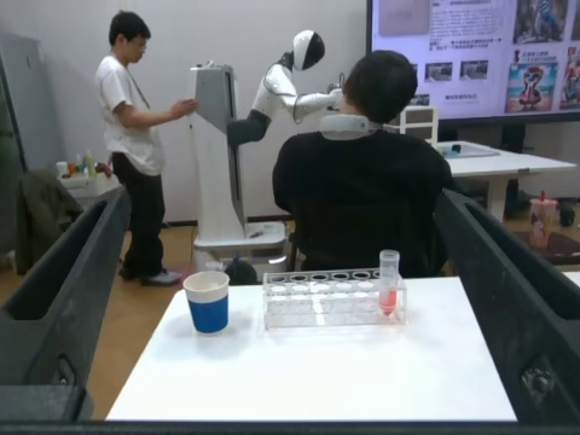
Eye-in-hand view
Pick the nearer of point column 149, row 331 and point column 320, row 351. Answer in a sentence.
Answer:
When point column 149, row 331 and point column 320, row 351 are compared by distance to the camera, the closer is point column 320, row 351.
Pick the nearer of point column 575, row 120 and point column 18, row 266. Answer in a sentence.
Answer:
When point column 575, row 120 and point column 18, row 266 are compared by distance to the camera, the closer is point column 18, row 266.
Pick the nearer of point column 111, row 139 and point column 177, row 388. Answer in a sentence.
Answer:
When point column 111, row 139 and point column 177, row 388 are compared by distance to the camera, the closer is point column 177, row 388.
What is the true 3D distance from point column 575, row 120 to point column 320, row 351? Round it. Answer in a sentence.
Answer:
The segment joining point column 575, row 120 and point column 320, row 351 has a length of 11 ft.
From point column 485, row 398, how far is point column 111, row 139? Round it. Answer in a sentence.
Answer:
In the real scene, point column 485, row 398 and point column 111, row 139 are separated by 7 ft, point to point.
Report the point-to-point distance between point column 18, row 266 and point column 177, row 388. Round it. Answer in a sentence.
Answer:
The distance separating point column 18, row 266 and point column 177, row 388 is roughly 8 ft.
